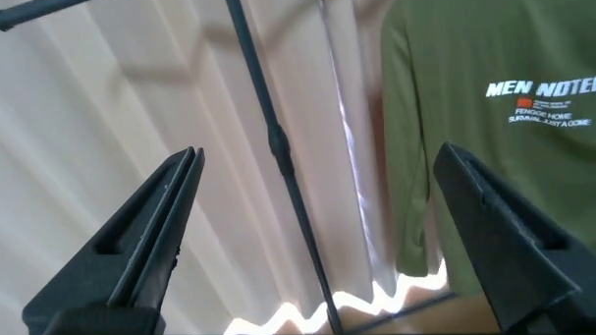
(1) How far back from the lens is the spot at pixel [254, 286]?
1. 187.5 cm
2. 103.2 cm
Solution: 2.
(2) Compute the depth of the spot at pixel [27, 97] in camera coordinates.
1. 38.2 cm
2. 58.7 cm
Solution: 2.
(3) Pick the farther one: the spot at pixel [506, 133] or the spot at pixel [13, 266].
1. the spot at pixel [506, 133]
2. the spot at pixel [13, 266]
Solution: 2.
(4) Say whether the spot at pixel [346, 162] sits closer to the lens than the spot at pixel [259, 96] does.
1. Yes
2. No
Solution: 2.
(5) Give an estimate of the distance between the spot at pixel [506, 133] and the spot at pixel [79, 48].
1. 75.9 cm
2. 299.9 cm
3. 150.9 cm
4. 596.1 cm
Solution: 1.
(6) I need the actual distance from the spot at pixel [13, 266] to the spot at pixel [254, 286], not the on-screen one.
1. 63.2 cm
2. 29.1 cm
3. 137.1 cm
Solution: 1.
